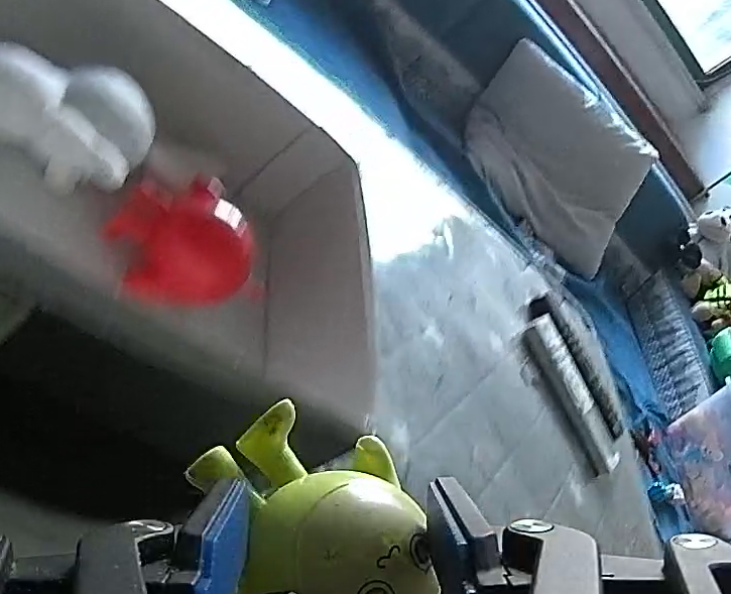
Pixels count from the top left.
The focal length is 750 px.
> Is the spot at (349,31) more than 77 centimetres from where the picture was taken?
yes
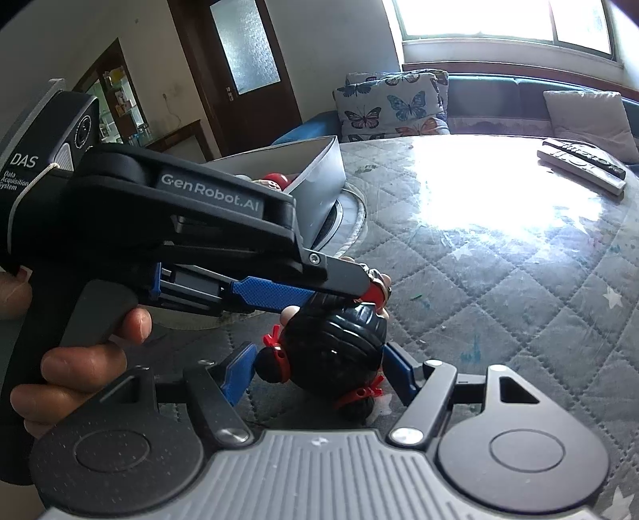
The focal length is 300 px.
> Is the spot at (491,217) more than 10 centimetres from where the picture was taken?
yes
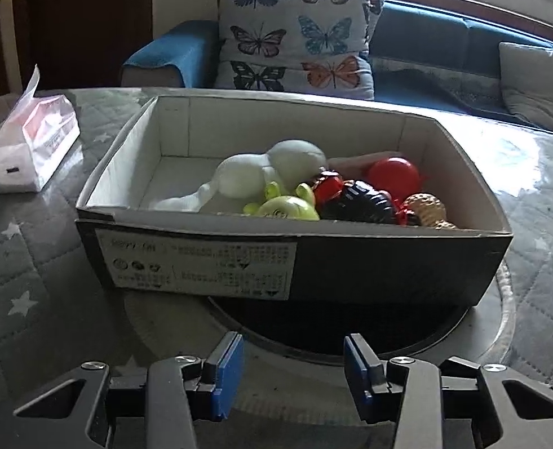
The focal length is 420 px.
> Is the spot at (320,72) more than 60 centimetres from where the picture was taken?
yes
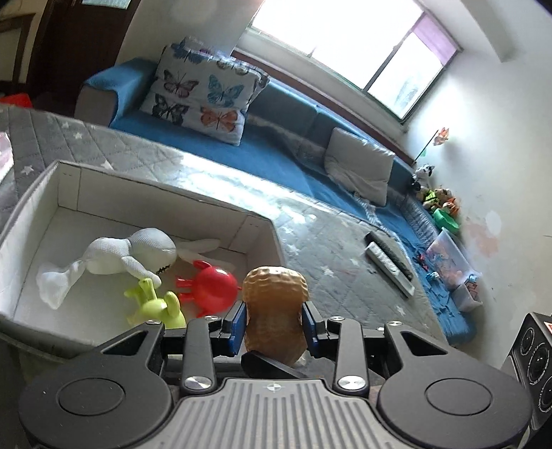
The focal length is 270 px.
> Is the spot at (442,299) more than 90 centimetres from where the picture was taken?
yes
